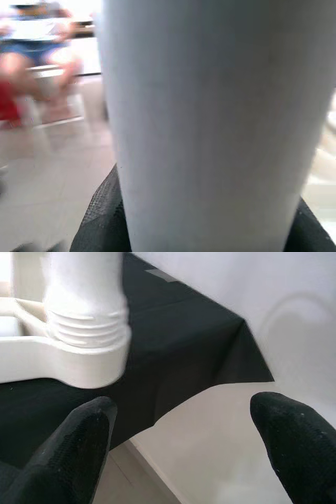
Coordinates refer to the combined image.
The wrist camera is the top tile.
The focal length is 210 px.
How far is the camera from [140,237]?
0.063 metres

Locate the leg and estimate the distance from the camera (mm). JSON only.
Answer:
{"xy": [210, 121], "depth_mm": 49}

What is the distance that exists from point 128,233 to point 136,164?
0.071 ft

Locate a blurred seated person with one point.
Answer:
(32, 36)

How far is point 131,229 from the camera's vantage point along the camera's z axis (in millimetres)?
63

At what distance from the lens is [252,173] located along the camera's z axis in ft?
0.179

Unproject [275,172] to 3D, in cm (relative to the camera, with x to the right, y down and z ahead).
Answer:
(2.8, 1.3, 5.6)

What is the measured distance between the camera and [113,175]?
70 mm

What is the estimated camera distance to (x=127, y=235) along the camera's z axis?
0.061 m

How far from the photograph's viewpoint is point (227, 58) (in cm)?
4.4

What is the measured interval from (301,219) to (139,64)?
65 mm

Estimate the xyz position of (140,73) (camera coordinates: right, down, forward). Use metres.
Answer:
(-0.006, -0.012, 0.049)

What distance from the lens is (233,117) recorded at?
49mm

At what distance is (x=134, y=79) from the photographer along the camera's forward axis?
50 millimetres
